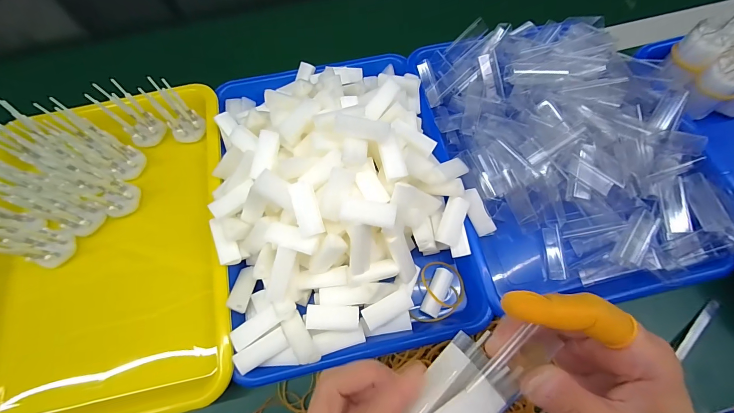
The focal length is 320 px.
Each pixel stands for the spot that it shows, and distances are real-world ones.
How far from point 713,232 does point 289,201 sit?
405 mm

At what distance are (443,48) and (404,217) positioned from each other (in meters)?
0.244

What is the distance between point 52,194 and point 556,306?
1.505 feet

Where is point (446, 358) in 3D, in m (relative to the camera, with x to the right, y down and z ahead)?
(0.048, 0.092, 0.195)

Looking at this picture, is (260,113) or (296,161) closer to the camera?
(296,161)

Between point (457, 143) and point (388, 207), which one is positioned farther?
point (457, 143)

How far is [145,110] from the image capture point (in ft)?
1.210

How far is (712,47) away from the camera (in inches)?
12.78

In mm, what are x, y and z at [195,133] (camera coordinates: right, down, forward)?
(-201, -85, 376)

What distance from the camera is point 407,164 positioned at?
0.292 meters

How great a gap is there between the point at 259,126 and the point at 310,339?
20.5 cm

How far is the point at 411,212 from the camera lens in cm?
28.1

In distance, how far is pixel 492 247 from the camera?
0.333 m

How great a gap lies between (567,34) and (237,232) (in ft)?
1.381

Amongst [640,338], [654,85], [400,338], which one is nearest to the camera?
[640,338]

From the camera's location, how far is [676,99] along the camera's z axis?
1.069 feet

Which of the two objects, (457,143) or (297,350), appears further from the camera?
(457,143)

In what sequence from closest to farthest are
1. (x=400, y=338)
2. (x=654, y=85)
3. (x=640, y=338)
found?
(x=640, y=338) → (x=400, y=338) → (x=654, y=85)

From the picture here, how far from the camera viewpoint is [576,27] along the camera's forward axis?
37.2 centimetres

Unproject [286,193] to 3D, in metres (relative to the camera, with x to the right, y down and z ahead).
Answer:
(-0.067, -0.011, 0.269)

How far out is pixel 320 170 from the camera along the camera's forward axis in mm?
282

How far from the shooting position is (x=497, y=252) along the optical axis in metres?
0.333

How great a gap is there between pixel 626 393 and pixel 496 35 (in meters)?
0.374
